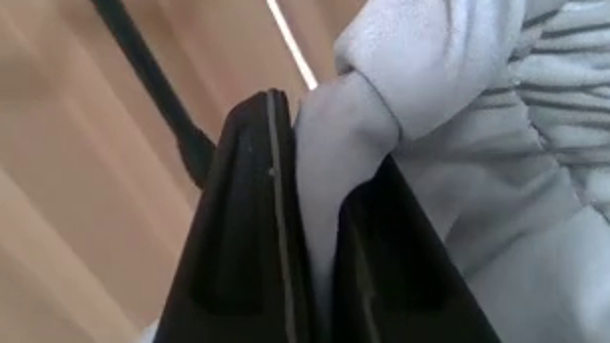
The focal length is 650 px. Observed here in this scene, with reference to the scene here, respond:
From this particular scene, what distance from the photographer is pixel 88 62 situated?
67.7 centimetres

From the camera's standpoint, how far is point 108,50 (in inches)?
26.63

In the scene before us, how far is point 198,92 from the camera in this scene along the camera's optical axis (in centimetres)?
74.3

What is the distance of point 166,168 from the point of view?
783 mm

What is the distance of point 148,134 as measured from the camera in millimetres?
746

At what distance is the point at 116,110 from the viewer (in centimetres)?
72.1

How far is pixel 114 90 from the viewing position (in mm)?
704

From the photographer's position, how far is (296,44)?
0.751 m

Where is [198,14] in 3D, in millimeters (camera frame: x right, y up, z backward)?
(-116, 170, -687)

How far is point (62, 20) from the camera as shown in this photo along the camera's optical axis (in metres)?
0.645

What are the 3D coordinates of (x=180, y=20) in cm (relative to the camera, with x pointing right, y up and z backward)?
(-13.5, 16.3, -68.3)
